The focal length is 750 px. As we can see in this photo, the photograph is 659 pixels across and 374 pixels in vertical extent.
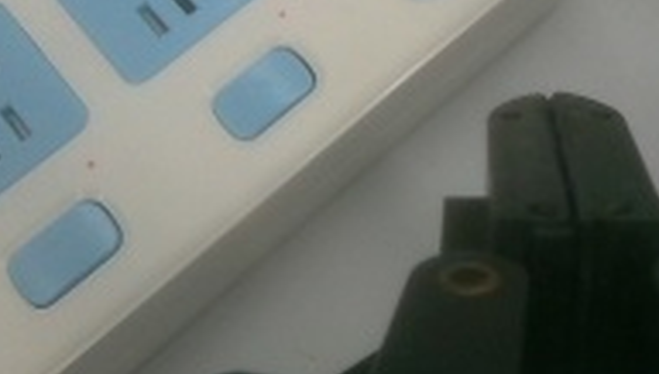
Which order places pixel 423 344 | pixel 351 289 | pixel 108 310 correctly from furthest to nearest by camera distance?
pixel 351 289 > pixel 108 310 > pixel 423 344

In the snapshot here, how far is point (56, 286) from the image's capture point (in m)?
0.137

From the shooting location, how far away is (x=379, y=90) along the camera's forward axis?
136 mm

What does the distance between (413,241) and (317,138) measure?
0.118 feet

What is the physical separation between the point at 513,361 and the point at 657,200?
3.0 cm

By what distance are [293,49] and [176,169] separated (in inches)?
1.15

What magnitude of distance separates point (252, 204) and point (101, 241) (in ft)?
0.084

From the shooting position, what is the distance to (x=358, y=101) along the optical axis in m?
0.136

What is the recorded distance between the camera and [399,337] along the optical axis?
2.59 inches

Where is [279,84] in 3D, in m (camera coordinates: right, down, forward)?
(-0.009, -0.019, 0.139)

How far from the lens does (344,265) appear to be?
160 mm

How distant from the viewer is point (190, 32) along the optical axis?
14.3 centimetres

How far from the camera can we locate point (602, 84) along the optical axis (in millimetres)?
158

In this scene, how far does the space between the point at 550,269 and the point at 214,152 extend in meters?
0.075

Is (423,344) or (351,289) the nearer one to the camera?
(423,344)

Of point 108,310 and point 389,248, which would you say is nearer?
point 108,310

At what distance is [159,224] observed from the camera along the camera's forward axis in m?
0.137

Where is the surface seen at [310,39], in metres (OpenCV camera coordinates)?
(-0.003, -0.027, 0.139)

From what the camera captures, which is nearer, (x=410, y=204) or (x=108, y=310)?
(x=108, y=310)

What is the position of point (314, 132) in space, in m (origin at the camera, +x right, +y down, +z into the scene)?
(-0.002, -0.010, 0.136)

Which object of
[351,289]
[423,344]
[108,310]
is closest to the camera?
[423,344]

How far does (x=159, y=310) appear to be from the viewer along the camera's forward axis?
0.142m
